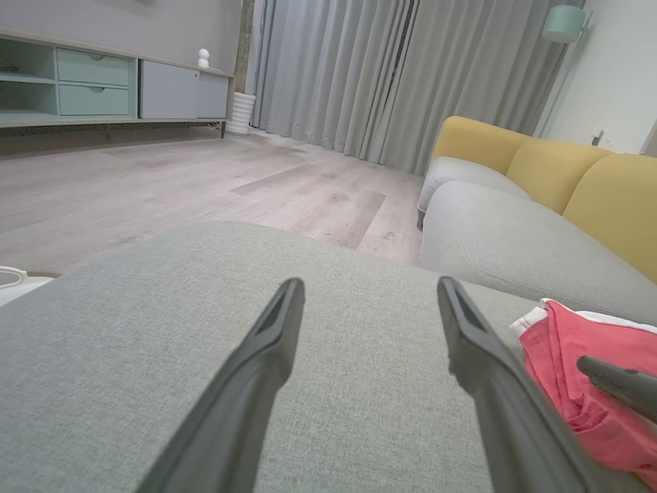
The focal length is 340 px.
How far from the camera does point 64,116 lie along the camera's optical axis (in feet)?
5.405

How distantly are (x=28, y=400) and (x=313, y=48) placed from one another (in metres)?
3.911

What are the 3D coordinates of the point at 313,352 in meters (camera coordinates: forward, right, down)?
(0.262, -0.011, 0.083)

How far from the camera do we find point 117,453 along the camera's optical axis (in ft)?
0.585

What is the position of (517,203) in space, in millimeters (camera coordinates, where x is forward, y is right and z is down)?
(1222, 728, -169)

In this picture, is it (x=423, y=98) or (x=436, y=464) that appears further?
(x=423, y=98)

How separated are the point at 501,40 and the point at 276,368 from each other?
3.906m

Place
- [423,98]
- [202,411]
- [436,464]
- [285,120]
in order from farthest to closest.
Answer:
[285,120] > [423,98] > [436,464] > [202,411]

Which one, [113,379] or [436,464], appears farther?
[113,379]

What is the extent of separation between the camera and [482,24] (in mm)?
3031

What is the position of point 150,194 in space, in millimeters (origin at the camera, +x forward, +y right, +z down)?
(1493, -741, -214)

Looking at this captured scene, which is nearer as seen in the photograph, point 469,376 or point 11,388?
point 469,376

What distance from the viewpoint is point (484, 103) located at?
3.224m

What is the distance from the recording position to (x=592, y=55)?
2348 mm

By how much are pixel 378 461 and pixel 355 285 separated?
20.1 cm

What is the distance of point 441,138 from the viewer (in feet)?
8.952

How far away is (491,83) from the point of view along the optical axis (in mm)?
3154

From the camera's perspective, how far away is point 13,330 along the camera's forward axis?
0.255m

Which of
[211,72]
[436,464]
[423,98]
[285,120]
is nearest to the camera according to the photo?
[436,464]

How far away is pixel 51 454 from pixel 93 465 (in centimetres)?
2.3

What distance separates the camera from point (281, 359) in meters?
0.081

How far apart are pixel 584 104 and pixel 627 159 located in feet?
4.745

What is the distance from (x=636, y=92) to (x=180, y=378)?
8.024ft
